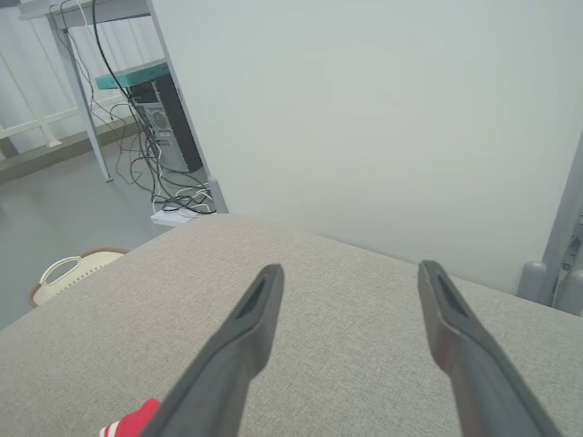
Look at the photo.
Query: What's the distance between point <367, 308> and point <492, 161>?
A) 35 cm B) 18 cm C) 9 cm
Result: A
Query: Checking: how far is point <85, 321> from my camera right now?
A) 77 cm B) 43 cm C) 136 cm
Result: B
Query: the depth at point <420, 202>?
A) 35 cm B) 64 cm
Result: B
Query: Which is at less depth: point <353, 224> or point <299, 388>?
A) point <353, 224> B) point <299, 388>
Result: B
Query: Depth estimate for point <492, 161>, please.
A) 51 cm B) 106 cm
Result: A
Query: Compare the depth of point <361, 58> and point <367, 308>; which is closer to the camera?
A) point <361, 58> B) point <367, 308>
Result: B
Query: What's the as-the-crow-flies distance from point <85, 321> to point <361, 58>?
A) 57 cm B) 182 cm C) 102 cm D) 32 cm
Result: A
